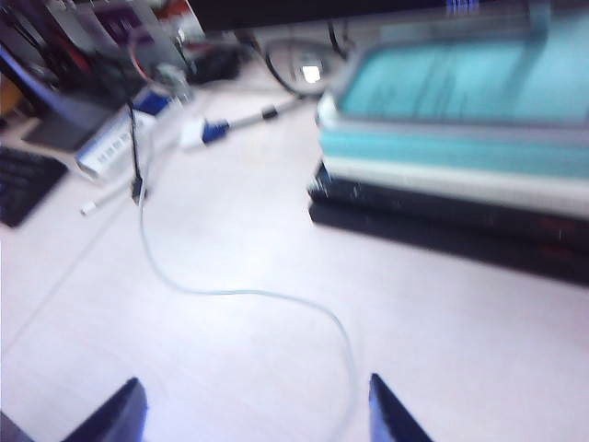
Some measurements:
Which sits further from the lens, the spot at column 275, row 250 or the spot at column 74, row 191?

The spot at column 74, row 191.

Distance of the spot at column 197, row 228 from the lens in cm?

53.9 cm.

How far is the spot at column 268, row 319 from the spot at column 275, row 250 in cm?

8.3 cm.

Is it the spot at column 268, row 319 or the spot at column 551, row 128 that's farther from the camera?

The spot at column 268, row 319.

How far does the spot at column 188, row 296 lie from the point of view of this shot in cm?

47.3 cm.

